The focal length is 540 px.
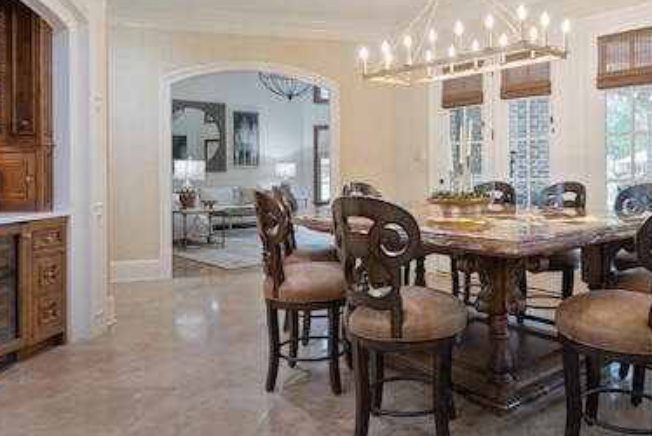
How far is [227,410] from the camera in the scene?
2696 mm

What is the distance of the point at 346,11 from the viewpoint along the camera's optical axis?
5582 mm

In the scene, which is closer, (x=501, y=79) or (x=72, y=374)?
(x=72, y=374)

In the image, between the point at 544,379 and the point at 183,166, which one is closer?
the point at 544,379

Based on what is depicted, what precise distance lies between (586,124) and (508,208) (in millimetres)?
1573

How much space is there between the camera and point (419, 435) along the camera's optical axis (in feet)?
7.62

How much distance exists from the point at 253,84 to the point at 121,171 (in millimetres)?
6168

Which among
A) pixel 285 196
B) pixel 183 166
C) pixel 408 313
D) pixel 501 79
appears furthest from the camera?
pixel 183 166

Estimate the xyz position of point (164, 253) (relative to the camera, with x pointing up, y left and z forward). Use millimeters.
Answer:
(-340, 1619, 5865)

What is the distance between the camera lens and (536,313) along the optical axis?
401 centimetres

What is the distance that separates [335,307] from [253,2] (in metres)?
3.78

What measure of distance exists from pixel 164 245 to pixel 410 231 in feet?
14.3

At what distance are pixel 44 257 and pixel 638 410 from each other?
3.42 meters

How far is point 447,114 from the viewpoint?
5500 mm

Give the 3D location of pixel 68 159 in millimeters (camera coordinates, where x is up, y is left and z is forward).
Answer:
(396, 1633, 3702)

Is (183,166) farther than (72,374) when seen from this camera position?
Yes

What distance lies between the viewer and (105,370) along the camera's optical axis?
10.9ft

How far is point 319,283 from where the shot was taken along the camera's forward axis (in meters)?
2.72

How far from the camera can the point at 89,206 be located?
152 inches

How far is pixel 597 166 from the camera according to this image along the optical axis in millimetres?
4134

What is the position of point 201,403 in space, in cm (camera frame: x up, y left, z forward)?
(-88, 58, 279)

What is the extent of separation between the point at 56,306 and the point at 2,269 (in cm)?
49

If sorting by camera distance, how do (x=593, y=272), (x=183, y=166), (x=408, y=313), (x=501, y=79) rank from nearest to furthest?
(x=408, y=313)
(x=593, y=272)
(x=501, y=79)
(x=183, y=166)
